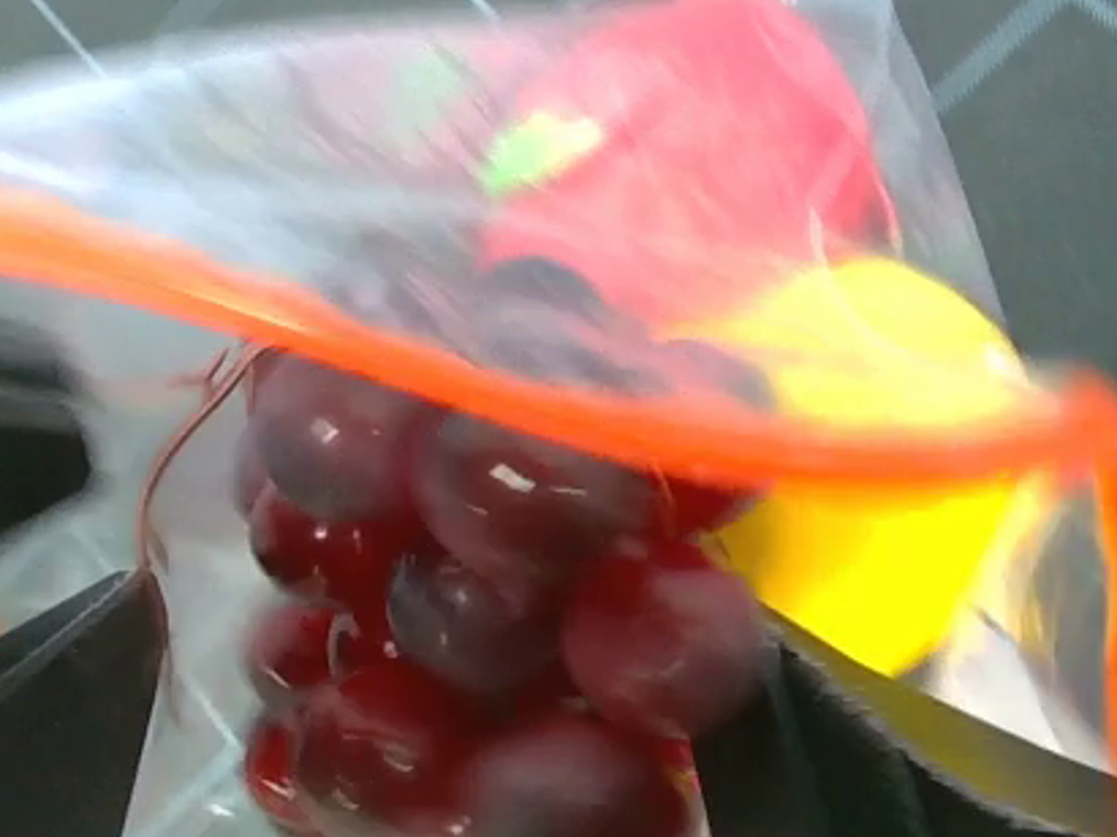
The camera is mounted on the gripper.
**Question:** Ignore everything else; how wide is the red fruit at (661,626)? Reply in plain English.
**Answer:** The red fruit at (661,626) is roughly 2.1 centimeters across.

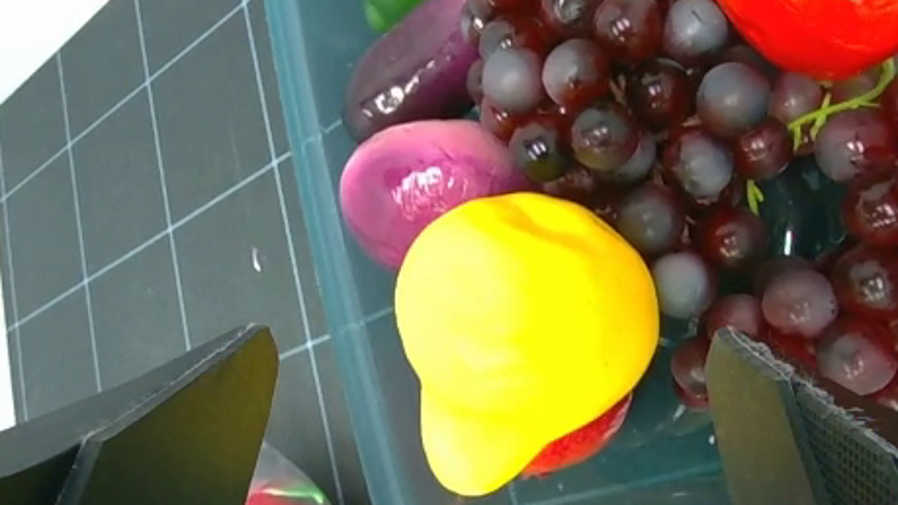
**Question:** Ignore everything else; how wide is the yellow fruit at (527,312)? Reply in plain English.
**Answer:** The yellow fruit at (527,312) is roughly 6.8 centimeters across.

